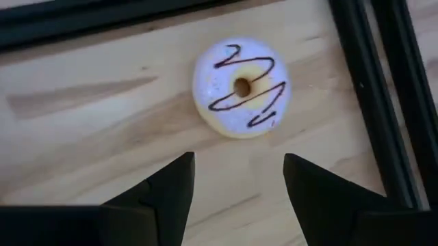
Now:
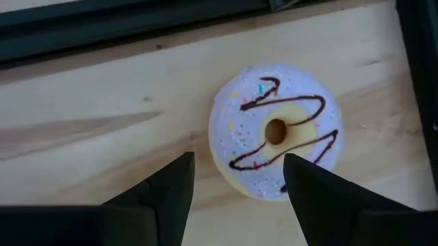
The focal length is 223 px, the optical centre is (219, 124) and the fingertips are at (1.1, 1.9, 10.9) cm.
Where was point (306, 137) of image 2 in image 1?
[263, 88]
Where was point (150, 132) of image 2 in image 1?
[149, 93]
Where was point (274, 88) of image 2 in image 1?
[236, 52]
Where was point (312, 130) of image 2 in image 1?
[266, 82]
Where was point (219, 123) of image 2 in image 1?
[199, 78]
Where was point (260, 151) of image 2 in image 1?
[230, 97]
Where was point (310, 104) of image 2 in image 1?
[263, 63]
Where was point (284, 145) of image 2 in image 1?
[249, 96]
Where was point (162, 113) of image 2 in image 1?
[157, 78]
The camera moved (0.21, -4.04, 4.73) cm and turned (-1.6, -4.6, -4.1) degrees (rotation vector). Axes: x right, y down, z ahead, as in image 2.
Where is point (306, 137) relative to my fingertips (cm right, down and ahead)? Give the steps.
Match in image 1: (263, 88)
Lens distortion: small
Without the rotation = (263, 88) rotated by (1.6, 4.6, 4.1) degrees = (285, 85)
Disparity in y = 85 - 137 = -52 px
Pixels from centre = 85 - 124 = -39 px
Depth = (focal length * move down - pixels from centre * move ahead) / disparity = (223 * (-4.04) - (-39) * 4.73) / (-52) = (-900.92 - (-184.47)) / (-52) = -716.45 / (-52) = 13.8 cm
Right of the camera = (x - centre x) * depth / focal length = (306 - 219) * 13.8 / 223 = 5.4 cm
Down from the camera = (y - centre y) * depth / focal length = (137 - 124) * 13.8 / 223 = 0.8 cm
From the fingertips = (right, down, depth) - fingertips = (5.4, 0.8, 13.8) - (1.1, 1.9, 10.9) = (4.3, -1.1, 2.9) cm
If I closed now, would that point be between the fingertips? no
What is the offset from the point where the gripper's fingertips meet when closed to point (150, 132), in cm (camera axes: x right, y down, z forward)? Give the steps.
Match in image 1: (149, 93)
Lens distortion: small
Without the rotation = (149, 93) rotated by (1.6, 4.6, 4.1) degrees = (170, 83)
Disparity in y = 83 - 132 = -49 px
Pixels from centre = 83 - 124 = -41 px
Depth = (focal length * move down - pixels from centre * move ahead) / disparity = (223 * (-4.04) - (-41) * 4.73) / (-49) = (-900.92 - (-193.93)) / (-49) = -706.99 / (-49) = 14.4 cm
Right of the camera = (x - centre x) * depth / focal length = (150 - 219) * 14.4 / 223 = -4.5 cm
Down from the camera = (y - centre y) * depth / focal length = (132 - 124) * 14.4 / 223 = 0.5 cm
From the fingertips = (right, down, depth) - fingertips = (-4.5, 0.5, 14.4) - (1.1, 1.9, 10.9) = (-5.6, -1.4, 3.5) cm
If I closed now, would that point be between the fingertips? no
